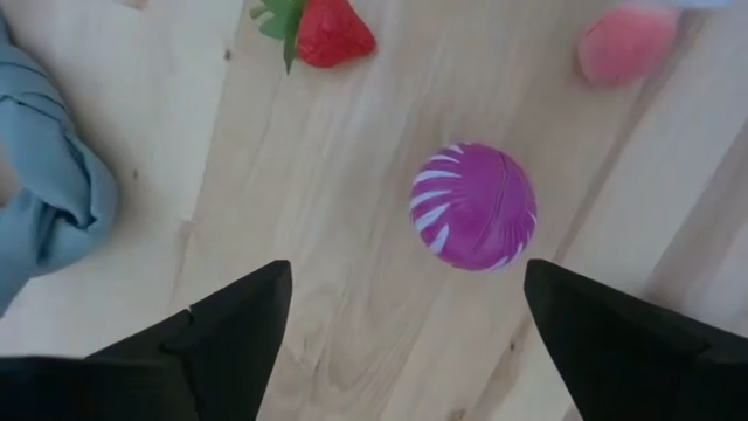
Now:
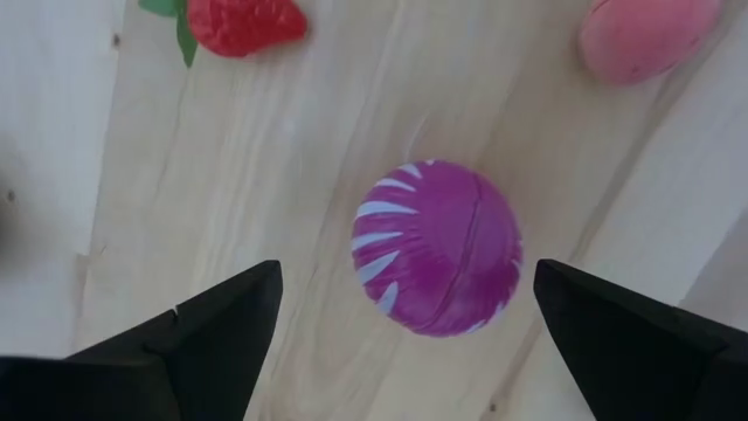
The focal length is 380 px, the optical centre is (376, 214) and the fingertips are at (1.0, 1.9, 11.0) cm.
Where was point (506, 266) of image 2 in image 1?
[525, 216]
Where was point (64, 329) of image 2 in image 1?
[166, 286]
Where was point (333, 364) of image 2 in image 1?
[384, 309]
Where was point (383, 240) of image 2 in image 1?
[437, 196]
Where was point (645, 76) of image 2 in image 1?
[625, 83]
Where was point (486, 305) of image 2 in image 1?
[511, 245]
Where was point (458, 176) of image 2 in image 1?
[489, 153]
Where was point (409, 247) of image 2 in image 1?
[455, 202]
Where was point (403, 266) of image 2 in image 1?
[451, 215]
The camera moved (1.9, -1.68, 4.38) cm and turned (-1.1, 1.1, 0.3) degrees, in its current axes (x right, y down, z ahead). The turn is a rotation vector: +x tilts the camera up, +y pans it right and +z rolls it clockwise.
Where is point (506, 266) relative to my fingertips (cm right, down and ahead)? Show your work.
Match in image 1: (525, 216)
Lens distortion: small
Without the rotation = (525, 216) rotated by (1.1, -1.1, -0.3) degrees = (517, 208)
Parallax in y = 208 - 266 = -58 px
Pixels from centre = 208 - 214 = -6 px
Depth = (focal length * move down - pixels from centre * move ahead) / parallax = (380 * (-1.68) - (-6) * 4.38) / (-58) = (-638.4 - (-26.28)) / (-58) = -612.12 / (-58) = 10.6 cm
Right of the camera = (x - centre x) * depth / focal length = (506 - 376) * 10.6 / 380 = 3.6 cm
Down from the camera = (y - centre y) * depth / focal length = (266 - 214) * 10.6 / 380 = 1.5 cm
From the fingertips = (right, down, depth) - fingertips = (3.6, 1.5, 10.6) - (1.0, 1.9, 11.0) = (2.6, -0.4, -0.4) cm
Between the fingers? maybe
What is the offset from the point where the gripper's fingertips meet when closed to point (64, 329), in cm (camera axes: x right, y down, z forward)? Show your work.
Match in image 1: (166, 286)
Lens distortion: small
Without the rotation = (166, 286) rotated by (1.1, -1.1, -0.3) degrees = (157, 280)
Parallax in x = 157 - 64 = 93 px
Pixels from centre = 157 - 376 = -219 px
Depth = (focal length * move right - pixels from centre * move ahead) / parallax = (380 * 1.9 - (-219) * 4.38) / 93 = (722 - (-959.22)) / 93 = 1681.22 / 93 = 18.1 cm
Right of the camera: about -15.1 cm
Down from the camera: about 5.5 cm
From the fingertips = (right, down, depth) - fingertips = (-15.1, 5.5, 18.1) - (1.0, 1.9, 11.0) = (-16.1, 3.6, 7.1) cm
Between the fingers? no
